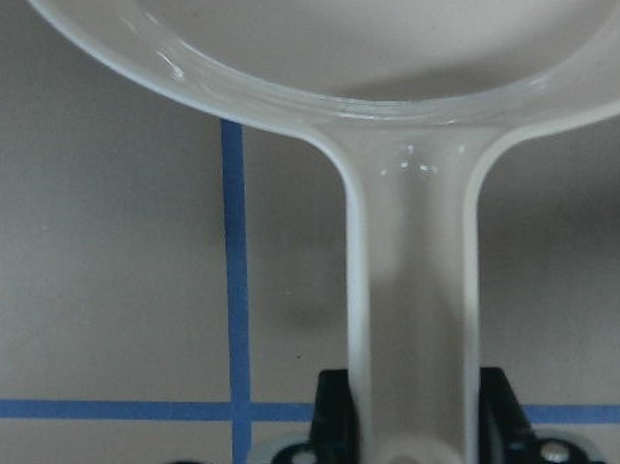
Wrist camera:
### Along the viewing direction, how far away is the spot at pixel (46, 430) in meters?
About 0.326 m

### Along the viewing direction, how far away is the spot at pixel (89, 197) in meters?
About 0.307 m

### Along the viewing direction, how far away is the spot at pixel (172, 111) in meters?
About 0.298 m

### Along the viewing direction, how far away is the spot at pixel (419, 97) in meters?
About 0.195 m

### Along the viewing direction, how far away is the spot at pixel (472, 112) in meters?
About 0.176 m

